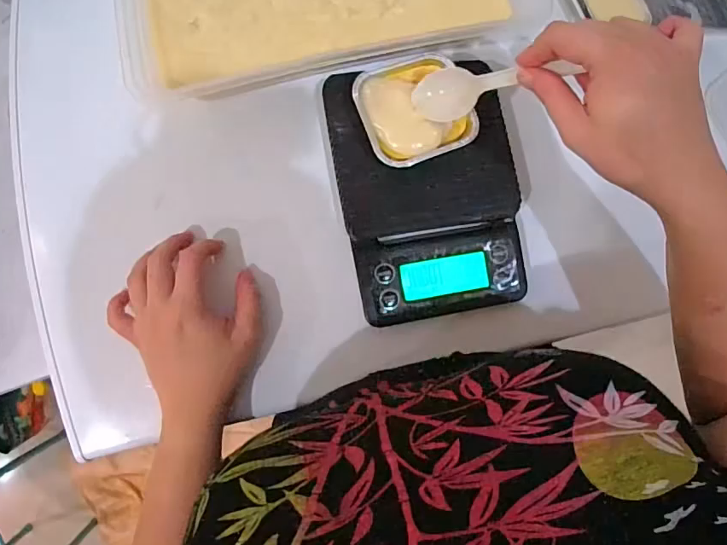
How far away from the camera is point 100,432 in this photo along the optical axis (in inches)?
15.48

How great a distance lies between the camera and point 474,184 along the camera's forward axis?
392 millimetres

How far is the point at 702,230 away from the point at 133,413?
0.427m

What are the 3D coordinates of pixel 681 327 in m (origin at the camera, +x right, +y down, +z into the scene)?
(0.196, 0.027, 0.281)

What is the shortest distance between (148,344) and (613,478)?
0.307 metres

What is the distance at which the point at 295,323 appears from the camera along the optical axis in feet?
1.302

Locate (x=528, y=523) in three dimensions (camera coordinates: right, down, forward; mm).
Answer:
(66, 99, 185)

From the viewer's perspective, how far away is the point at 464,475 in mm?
210

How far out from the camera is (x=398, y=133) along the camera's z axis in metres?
0.350

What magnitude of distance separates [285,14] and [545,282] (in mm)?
289

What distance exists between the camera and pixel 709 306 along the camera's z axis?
24.8 centimetres

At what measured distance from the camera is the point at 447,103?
1.057ft

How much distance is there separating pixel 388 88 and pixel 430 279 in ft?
0.473

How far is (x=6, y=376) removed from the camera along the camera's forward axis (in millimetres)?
479

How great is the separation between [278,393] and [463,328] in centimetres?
15.2

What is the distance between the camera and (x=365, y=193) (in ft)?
1.263

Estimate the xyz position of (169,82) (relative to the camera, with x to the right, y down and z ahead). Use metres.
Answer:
(-0.134, -0.137, 0.333)
